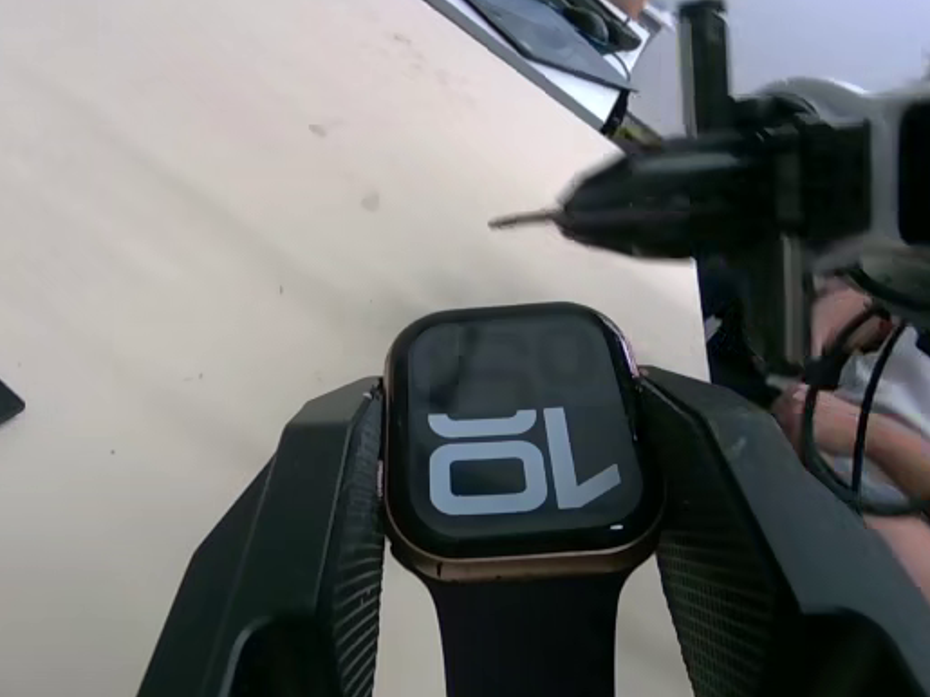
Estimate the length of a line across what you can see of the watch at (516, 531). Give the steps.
Actual size ≈ 3.2 cm
Opposite edges: (387, 531), (656, 531)
Apparent size = 656 - 387 = 269 px
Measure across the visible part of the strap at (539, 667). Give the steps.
Actual size ≈ 1.9 cm
Opposite edges: (446, 667), (613, 667)
Apparent size = 613 - 446 = 167 px
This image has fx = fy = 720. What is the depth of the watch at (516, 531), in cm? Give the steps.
Depth = focal length · actual size / apparent size = 720 · 3.2 / 269 = 8.6 cm
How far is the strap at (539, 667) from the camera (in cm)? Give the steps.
Depth = focal length · actual size / apparent size = 720 · 1.9 / 167 = 8.2 cm
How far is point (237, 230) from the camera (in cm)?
27.6
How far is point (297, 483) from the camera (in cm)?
7.1
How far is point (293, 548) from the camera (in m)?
0.063
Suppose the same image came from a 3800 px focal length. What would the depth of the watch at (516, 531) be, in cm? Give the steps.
Depth = focal length · actual size / apparent size = 3800 · 3.2 / 269 = 45.2 cm
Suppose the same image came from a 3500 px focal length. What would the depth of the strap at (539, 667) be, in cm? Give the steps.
Depth = focal length · actual size / apparent size = 3500 · 1.9 / 167 = 39.8 cm
